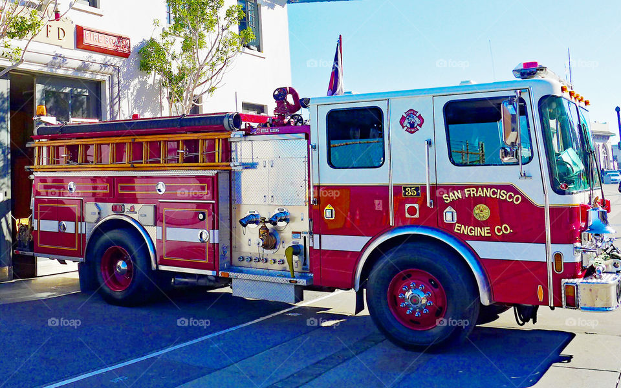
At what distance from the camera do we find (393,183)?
580 centimetres

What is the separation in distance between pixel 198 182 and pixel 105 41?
6269 mm

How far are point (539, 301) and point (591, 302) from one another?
42 cm

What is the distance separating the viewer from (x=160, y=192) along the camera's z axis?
24.3 feet

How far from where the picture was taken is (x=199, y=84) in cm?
1306

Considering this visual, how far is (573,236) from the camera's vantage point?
501cm

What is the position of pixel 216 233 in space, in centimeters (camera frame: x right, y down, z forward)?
(-113, 47, 688)

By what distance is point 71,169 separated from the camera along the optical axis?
822 cm

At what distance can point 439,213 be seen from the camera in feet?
18.2

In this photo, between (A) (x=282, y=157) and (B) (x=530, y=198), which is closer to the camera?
(B) (x=530, y=198)

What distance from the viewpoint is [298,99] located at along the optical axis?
7.05 meters

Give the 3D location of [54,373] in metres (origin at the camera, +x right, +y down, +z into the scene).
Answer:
(-2.33, 1.63, 5.21)

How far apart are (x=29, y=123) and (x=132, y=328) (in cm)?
660

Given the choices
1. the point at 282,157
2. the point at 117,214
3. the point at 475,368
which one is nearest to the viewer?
the point at 475,368

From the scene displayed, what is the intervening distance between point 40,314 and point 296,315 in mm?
3350

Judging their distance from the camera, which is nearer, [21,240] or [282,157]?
[282,157]

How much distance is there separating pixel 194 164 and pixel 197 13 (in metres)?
6.46

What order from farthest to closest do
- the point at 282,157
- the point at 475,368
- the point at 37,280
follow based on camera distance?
the point at 37,280
the point at 282,157
the point at 475,368

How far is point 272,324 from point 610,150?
937 cm

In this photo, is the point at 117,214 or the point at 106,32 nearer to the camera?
the point at 117,214

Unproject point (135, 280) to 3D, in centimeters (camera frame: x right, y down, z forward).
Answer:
(-232, 115, 761)

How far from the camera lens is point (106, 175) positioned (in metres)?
7.89

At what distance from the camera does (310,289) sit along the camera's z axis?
21.7 ft
